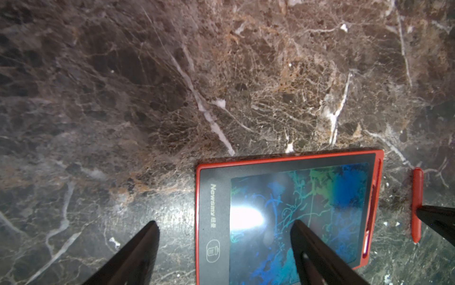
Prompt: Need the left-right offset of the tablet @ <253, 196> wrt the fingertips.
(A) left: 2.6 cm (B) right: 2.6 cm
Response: B

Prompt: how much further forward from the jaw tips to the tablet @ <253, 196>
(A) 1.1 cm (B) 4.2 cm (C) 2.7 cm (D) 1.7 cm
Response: B

